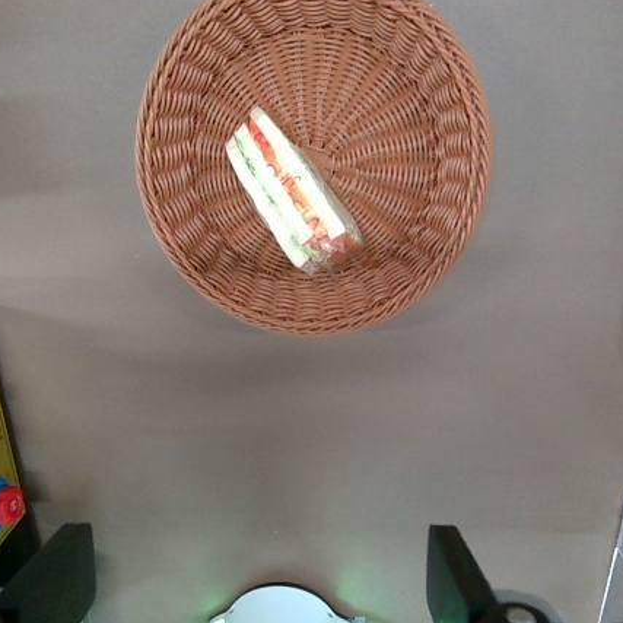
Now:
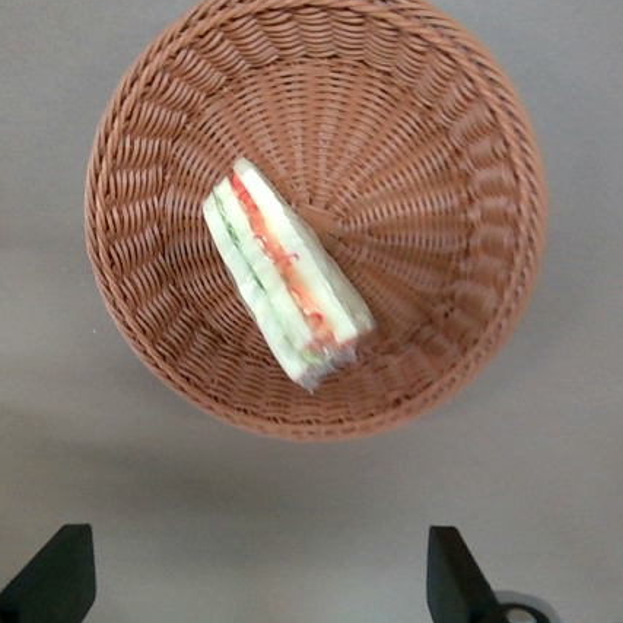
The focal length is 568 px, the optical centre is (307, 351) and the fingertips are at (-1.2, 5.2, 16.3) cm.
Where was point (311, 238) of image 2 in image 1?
[311, 166]
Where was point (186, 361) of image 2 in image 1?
[213, 273]
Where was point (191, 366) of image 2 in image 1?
[217, 277]
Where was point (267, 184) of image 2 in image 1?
[276, 126]
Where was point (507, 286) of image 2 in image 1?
[464, 205]
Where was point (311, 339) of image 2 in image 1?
[311, 236]
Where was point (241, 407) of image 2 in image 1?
[257, 309]
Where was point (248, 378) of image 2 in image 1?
[262, 288]
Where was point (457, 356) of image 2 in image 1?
[427, 264]
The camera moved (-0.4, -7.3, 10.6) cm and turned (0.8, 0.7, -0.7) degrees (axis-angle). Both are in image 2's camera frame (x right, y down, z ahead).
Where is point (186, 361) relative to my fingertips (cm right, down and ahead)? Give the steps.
In image 1: (213, 273)
Lens distortion: small
Without the rotation = (213, 273) rotated by (-0.8, -0.7, 0.7) degrees = (207, 280)
Disparity in y = 280 - 361 = -81 px
Pixels from centre = 280 - 351 = -71 px
Depth = (focal length * move down - pixels from centre * move ahead) / disparity = (568 * (-7.3) - (-71) * 10.6) / (-81) = (-4146.4 - (-752.6)) / (-81) = -3393.8 / (-81) = 41.9 cm
Right of the camera = (x - centre x) * depth / focal length = (186 - 307) * 41.9 / 568 = -8.9 cm
Down from the camera = (y - centre y) * depth / focal length = (361 - 351) * 41.9 / 568 = 0.7 cm
From the fingertips = (right, down, depth) - fingertips = (-8.9, 0.7, 41.9) - (-1.2, 5.2, 16.3) = (-7.7, -4.5, 25.6) cm
Between the fingers? no
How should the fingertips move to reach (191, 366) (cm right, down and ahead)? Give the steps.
In image 1: (217, 277)
Lens distortion: small
Without the rotation = (217, 277) rotated by (-0.8, -0.7, 0.7) degrees = (211, 284)
Disparity in y = 284 - 366 = -82 px
Pixels from centre = 284 - 351 = -67 px
Depth = (focal length * move down - pixels from centre * move ahead) / disparity = (568 * (-7.3) - (-67) * 10.6) / (-82) = (-4146.4 - (-710.2)) / (-82) = -3436.2 / (-82) = 41.9 cm
Right of the camera = (x - centre x) * depth / focal length = (191 - 307) * 41.9 / 568 = -8.6 cm
Down from the camera = (y - centre y) * depth / focal length = (366 - 351) * 41.9 / 568 = 1.1 cm
From the fingertips = (right, down, depth) - fingertips = (-8.6, 1.1, 41.9) - (-1.2, 5.2, 16.3) = (-7.4, -4.1, 25.6) cm
Between the fingers? no
